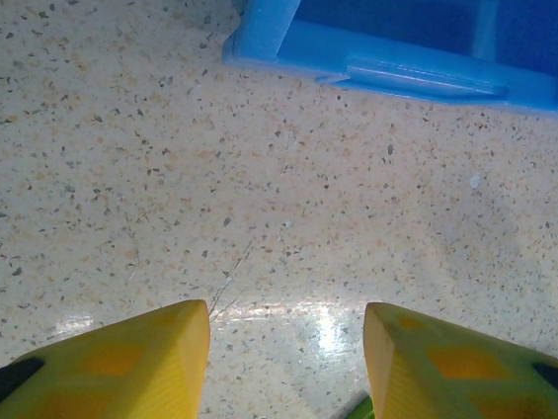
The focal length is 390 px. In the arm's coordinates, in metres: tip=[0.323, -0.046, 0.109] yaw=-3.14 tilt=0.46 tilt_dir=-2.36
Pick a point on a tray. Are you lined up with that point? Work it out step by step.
Tray: pixel (399, 58)
Where the gripper would land: (217, 222)
Gap right in the image: about 0.057 m
Gap up in the image: about 0.070 m
Image right, in the arm's axes = (cos(yaw), sin(yaw)) = (cos(-3.14), sin(-3.14)) = (-1.000, -0.002)
Image up, in the arm's axes = (-sin(yaw), cos(yaw)) = (0.002, -1.000)
Move = gap right * image right + gap up * image up = 0.057 * (-1.000, -0.002) + 0.070 * (0.002, -1.000) = (-0.057, -0.070) m
Goal = tip + move = (0.323, -0.046) + (-0.057, -0.070) = (0.266, -0.116) m
Distance to move = sqrt((-0.057)^2 + (-0.070)^2) = 0.090 m
Lined up (within 0.02 m)? 0.090 >= 0.02, so no
